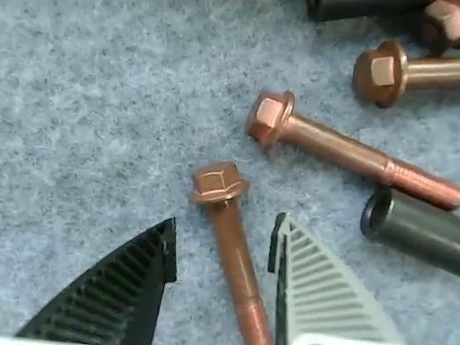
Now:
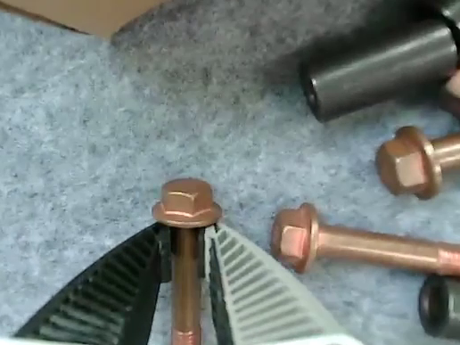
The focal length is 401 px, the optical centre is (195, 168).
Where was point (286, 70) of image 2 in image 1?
out of view
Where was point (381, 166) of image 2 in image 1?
[358, 73]
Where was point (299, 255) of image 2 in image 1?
[270, 125]
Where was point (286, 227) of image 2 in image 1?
[264, 100]
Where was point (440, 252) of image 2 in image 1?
[389, 163]
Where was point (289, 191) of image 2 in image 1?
[274, 86]
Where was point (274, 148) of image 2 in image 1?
[269, 44]
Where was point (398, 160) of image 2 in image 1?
[374, 60]
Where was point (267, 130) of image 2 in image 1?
[268, 26]
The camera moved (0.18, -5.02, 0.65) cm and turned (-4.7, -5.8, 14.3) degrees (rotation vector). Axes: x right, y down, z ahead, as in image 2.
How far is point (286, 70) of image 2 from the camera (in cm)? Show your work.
Match in image 1: out of view, so can't triangulate
Estimated depth ≈ 11.0 cm
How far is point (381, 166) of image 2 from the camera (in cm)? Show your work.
Match in image 1: (358, 73)
Lens distortion: small
Without the rotation = (358, 73) rotated by (4.7, 5.8, -14.3) degrees = (377, -13)
Disparity in y = -13 − 166 = -179 px
Pixels from centre = -13 − 168 = -181 px
Depth = (focal length × move down − pixels from centre × move ahead) / disparity = (401 × (-5.02) − (-181) × 0.65) / (-179) = (-2013.02 − (-117.65)) / (-179) = -1895.37 / (-179) = 10.6 cm
